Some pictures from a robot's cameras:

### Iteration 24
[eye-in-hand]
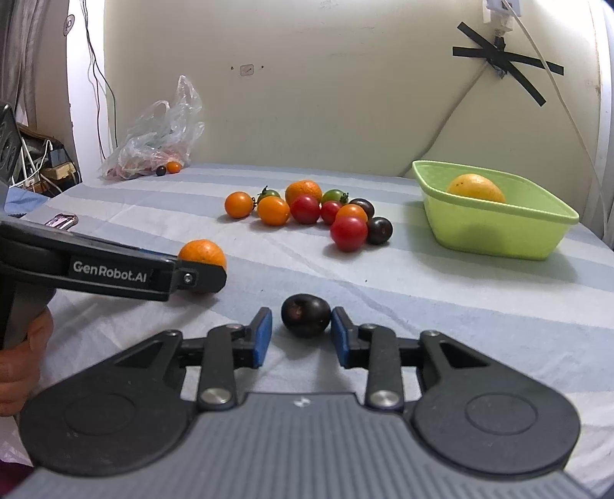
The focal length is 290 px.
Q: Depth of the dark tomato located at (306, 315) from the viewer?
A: about 5.5 inches
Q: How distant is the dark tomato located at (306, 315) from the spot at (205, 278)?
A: about 2.7 inches
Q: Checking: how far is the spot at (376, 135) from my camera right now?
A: about 19.7 inches

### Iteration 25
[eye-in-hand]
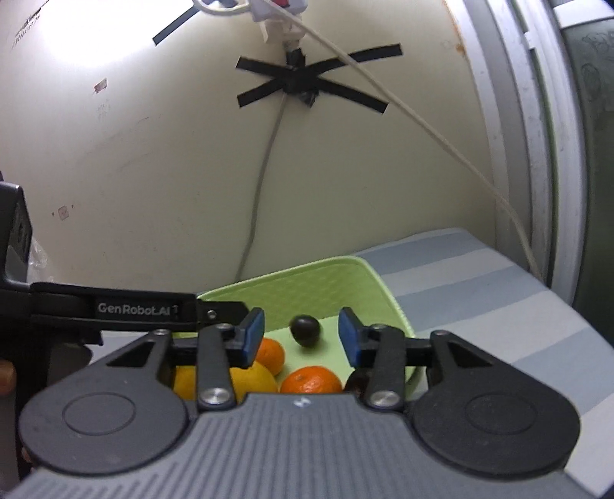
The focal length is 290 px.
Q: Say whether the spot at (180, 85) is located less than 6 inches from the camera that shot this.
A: nope
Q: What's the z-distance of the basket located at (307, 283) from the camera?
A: about 10.2 inches
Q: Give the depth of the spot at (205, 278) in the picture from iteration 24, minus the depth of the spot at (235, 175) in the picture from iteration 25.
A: -9.0 inches
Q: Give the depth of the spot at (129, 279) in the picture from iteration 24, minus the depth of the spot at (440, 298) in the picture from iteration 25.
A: -4.2 inches
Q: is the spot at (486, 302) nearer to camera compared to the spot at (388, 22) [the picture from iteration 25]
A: yep
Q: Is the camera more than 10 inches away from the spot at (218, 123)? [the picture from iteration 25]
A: yep
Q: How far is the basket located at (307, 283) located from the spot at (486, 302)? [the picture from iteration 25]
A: about 6.3 inches
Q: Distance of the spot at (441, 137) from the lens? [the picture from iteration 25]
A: about 14.0 inches
